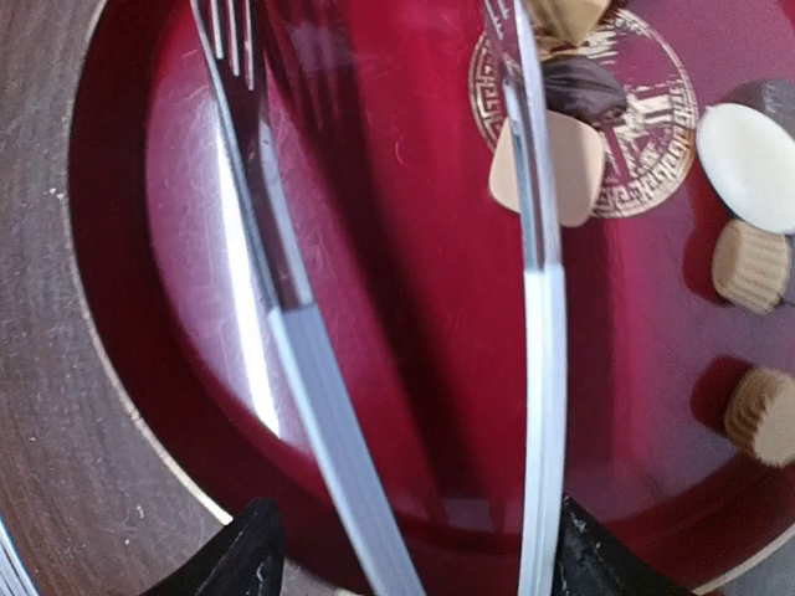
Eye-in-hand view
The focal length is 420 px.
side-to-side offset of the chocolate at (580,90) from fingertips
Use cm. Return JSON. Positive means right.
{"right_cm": 4.2}
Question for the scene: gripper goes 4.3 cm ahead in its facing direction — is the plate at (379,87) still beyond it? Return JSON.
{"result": true}
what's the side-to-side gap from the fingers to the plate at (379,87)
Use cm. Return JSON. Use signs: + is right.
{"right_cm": -0.8}
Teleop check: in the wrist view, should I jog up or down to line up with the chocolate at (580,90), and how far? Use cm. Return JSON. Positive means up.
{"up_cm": 9.8}
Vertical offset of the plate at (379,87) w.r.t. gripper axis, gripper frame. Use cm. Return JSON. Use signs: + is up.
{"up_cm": 9.6}
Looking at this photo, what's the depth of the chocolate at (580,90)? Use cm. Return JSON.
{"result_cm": 9.0}
